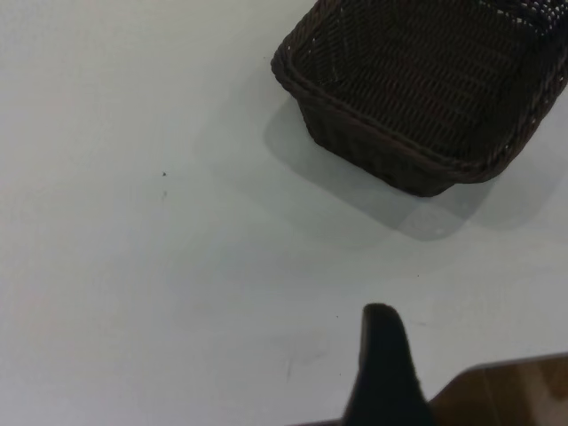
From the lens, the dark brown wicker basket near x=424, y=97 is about 52 cm away.
